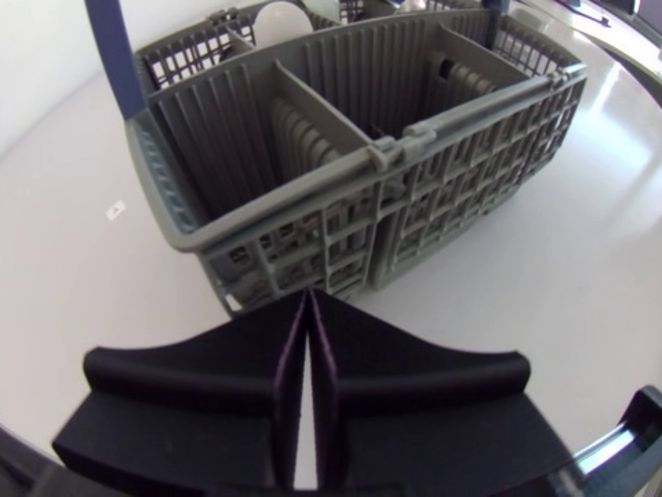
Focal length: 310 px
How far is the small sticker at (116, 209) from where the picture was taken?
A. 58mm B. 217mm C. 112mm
B
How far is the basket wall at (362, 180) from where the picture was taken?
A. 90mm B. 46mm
A
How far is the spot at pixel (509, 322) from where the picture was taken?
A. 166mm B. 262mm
A
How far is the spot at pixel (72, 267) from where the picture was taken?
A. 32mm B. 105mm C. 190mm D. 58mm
C
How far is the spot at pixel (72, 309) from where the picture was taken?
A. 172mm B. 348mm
A
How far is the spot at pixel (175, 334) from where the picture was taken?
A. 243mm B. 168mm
B
